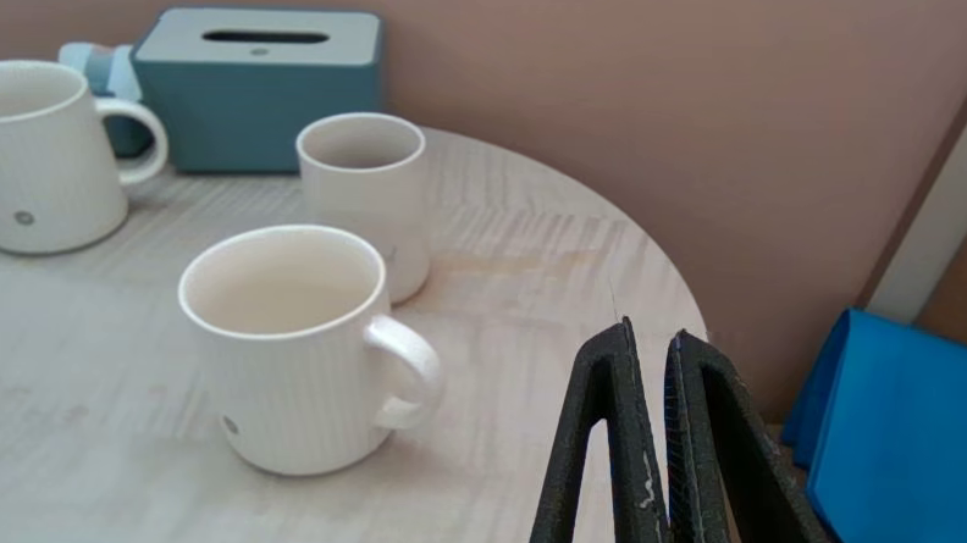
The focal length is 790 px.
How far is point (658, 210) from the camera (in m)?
0.76
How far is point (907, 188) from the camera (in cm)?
72.4
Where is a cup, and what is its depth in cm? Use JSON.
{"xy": [294, 393], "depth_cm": 34.4}
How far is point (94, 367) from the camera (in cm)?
43.8
